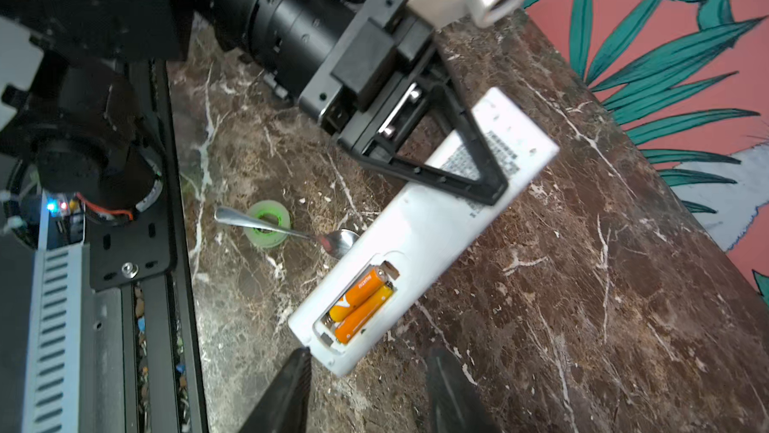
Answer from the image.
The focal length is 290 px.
After giving the photo a quarter turn to the left, is the gripper below or above the green tape roll seen at 266,224?
(1) below
(2) above
2

Someone sees this photo reflected in a mirror. Which half, right or left, should they look at to find the green tape roll seen at 266,224?
(1) left
(2) right
2

If the metal spoon seen at 337,239 and the remote control seen at 422,222 swapped places, would the metal spoon seen at 337,239 end up farther from the camera than it is now?
(1) yes
(2) no
2

Which would a tape measure from the camera show a bigger reading for, the remote control seen at 422,222 or the green tape roll seen at 266,224?
(1) the remote control
(2) the green tape roll
2

